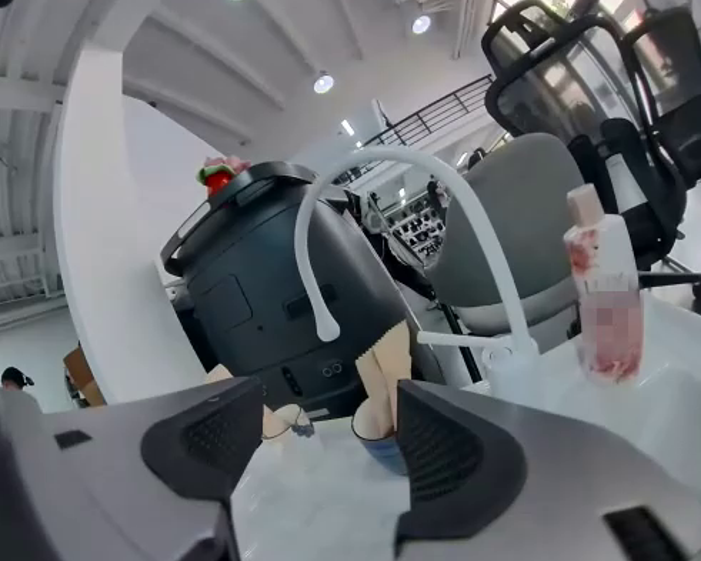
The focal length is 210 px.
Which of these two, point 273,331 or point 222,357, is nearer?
point 273,331

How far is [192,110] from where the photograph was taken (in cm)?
326.2

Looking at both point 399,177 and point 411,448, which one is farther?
point 399,177

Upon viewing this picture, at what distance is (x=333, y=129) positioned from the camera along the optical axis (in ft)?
16.36

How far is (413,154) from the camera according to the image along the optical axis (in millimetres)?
169

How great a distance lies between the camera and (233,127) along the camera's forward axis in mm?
4273

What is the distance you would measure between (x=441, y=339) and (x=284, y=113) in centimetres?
633.9

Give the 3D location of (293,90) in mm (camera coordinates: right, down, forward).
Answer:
(-1296, -4618, 4053)

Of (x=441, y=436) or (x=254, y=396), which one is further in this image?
(x=254, y=396)

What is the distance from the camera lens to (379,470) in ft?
0.78

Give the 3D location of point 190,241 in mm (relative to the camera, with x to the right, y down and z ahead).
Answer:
(-440, -105, 498)

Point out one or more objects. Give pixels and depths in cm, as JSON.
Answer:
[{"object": "tan toothbrush", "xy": [386, 357], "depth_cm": 14.1}, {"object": "small blue cup", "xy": [374, 448], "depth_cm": 19.5}]

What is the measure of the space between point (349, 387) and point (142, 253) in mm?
659

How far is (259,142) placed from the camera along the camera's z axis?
5.04 metres

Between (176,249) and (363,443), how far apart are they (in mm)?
576

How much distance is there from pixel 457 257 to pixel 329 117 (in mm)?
6022

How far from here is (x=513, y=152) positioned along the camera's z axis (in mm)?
265

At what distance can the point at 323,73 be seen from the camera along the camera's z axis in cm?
379.5
